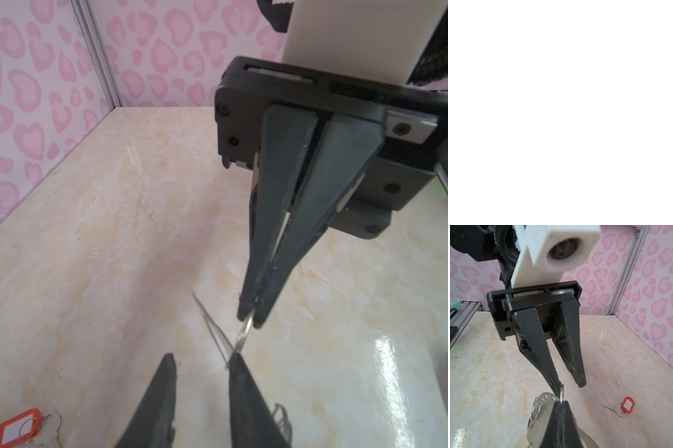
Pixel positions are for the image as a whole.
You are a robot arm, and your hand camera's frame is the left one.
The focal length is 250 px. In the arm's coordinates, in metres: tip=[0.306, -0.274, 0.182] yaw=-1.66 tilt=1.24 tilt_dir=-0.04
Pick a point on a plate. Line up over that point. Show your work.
Plate: at (213, 333)
Spot straight below the gripper: (226, 435)
Error right in the picture ≈ -0.008 m
Error up in the picture ≈ 0.083 m
Picture right, in the arm's axes = (cos(yaw), sin(yaw)) = (cos(-1.66), sin(-1.66)) = (-0.089, -0.996)
Picture up, in the arm's axes = (-sin(yaw), cos(yaw)) = (0.996, -0.089)
Move = error right × picture right + error up × picture up = -0.008 × (-0.089, -0.996) + 0.083 × (0.996, -0.089) = (0.083, 0.001) m
Target = tip + move = (0.306, -0.274) + (0.083, 0.001) = (0.389, -0.273) m
Length of the move = √(0.083² + 0.001²) = 0.083 m
Lined up before the move (within 0.02 m)? 0.083 ≥ 0.02, so no
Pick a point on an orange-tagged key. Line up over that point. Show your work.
Orange-tagged key: at (18, 428)
Spot straight below the gripper: (226, 435)
Error right in the picture ≈ -0.197 m
Error up in the picture ≈ 0.007 m
Picture right, in the arm's axes = (cos(yaw), sin(yaw)) = (cos(-1.66), sin(-1.66)) = (-0.089, -0.996)
Picture up, in the arm's axes = (-sin(yaw), cos(yaw)) = (0.996, -0.089)
Move = error right × picture right + error up × picture up = -0.197 × (-0.089, -0.996) + 0.007 × (0.996, -0.089) = (0.025, 0.196) m
Target = tip + move = (0.306, -0.274) + (0.025, 0.196) = (0.331, -0.078) m
Length of the move = √(0.025² + 0.196²) = 0.198 m
Lined up before the move (within 0.02 m)? 0.198 ≥ 0.02, so no
